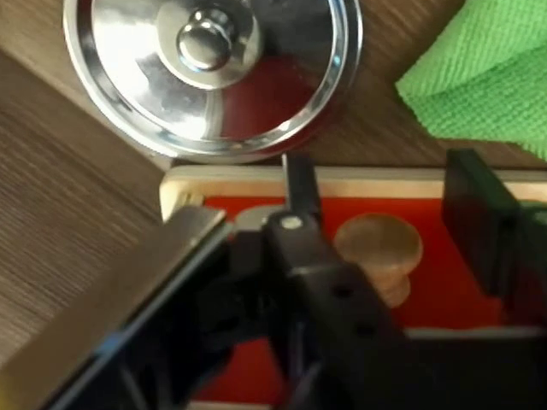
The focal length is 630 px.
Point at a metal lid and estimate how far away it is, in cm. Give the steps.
Pixel: (137, 1)
Endpoints: (62, 20), (362, 20)
Apparent size = 362 - 62 = 300 px
True size: about 10.1 cm
Distance from the camera = focal length * true size / apparent size = 630 * 10.1 / 300 = 21.2 cm
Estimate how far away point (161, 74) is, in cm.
21.8
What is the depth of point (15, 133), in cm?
23.9
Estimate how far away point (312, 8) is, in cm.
20.1
